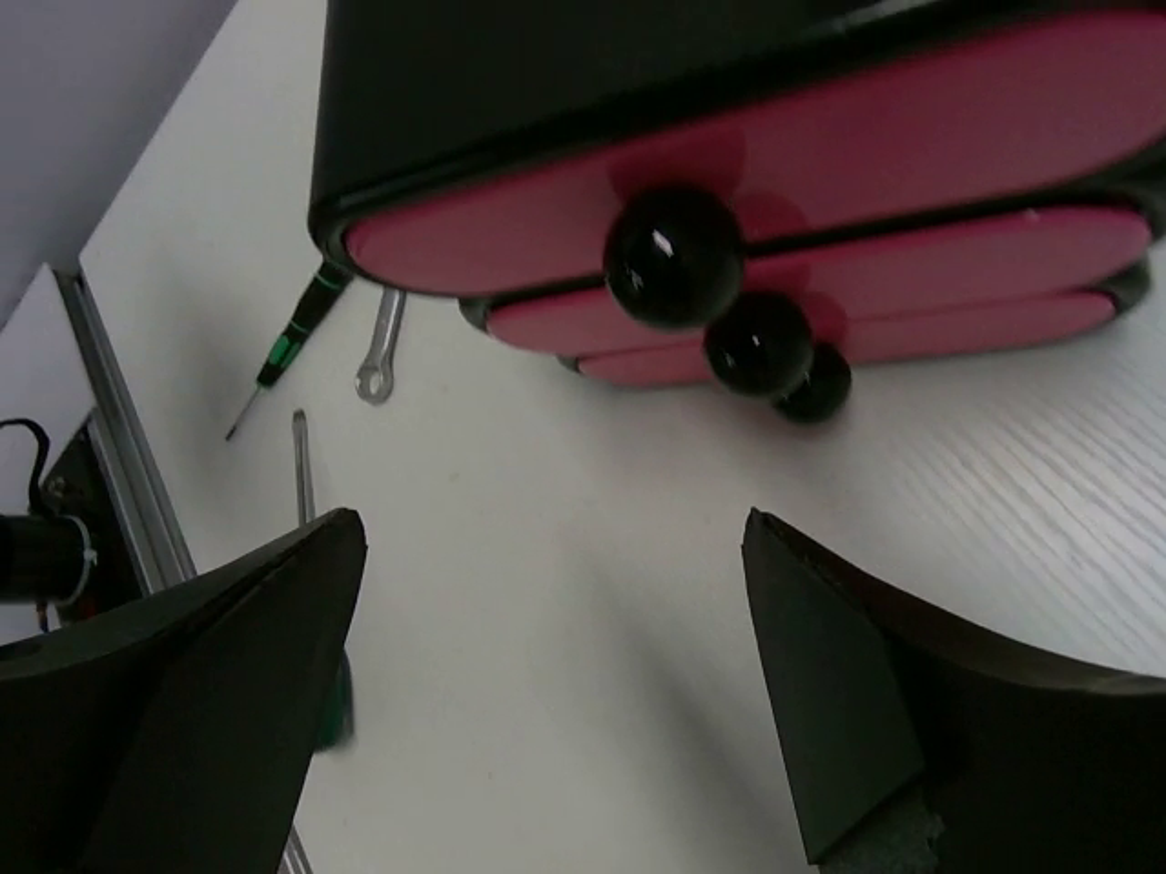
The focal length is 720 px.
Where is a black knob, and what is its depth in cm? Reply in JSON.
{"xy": [675, 255], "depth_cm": 14.1}
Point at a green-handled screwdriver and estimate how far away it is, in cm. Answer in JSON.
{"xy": [314, 301], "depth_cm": 42.9}
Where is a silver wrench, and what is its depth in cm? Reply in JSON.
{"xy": [374, 377], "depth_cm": 40.9}
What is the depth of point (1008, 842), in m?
0.063
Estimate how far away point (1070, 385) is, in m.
0.239
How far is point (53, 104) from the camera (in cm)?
56.7
